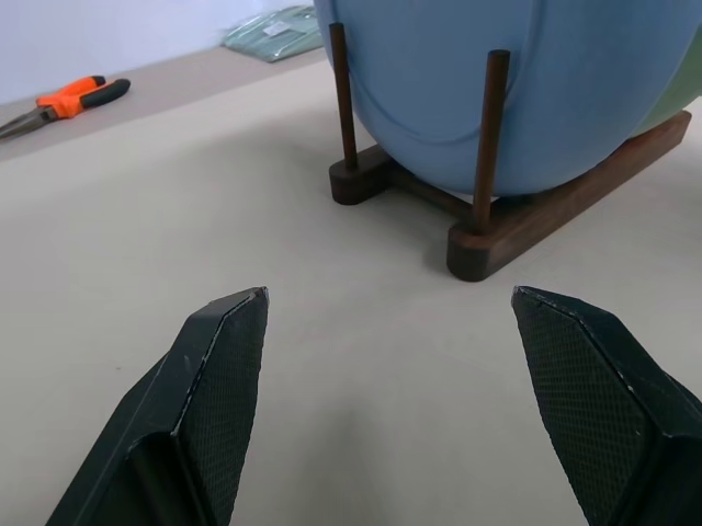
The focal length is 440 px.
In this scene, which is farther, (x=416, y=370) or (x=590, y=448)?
(x=416, y=370)

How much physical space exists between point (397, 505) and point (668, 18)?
0.166 metres

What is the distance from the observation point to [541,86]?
0.491 feet

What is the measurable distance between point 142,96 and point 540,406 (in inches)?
20.34

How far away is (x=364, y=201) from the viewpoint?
0.263m

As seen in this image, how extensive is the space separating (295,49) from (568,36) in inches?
18.39

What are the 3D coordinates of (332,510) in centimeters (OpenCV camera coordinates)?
(-0.5, 6.7, 11.8)

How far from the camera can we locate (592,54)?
137mm

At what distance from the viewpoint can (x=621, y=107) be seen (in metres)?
0.151

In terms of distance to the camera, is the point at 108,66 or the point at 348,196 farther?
the point at 108,66

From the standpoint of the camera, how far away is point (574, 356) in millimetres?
76

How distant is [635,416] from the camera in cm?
6.1

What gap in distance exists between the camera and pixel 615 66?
13.9 centimetres

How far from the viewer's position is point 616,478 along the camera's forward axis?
0.212ft

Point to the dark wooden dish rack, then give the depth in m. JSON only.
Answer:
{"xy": [517, 226], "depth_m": 0.205}

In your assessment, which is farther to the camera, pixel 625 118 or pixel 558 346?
pixel 625 118

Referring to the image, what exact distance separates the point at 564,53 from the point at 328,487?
0.506 ft

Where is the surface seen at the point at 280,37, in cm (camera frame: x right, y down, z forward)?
(-9.1, -29.7, 55.7)
